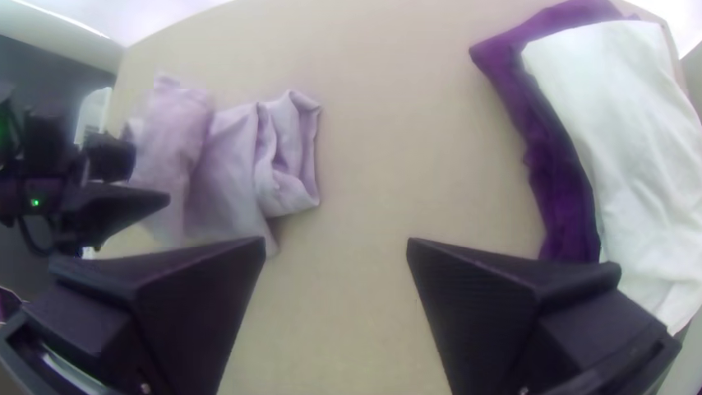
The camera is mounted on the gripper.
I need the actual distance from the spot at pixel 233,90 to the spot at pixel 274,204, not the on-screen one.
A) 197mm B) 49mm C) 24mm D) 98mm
A
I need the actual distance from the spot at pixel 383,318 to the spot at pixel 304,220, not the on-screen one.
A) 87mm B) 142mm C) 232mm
B
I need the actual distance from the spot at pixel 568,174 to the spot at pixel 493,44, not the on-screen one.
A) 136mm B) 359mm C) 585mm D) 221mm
A
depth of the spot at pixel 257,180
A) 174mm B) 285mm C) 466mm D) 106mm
B
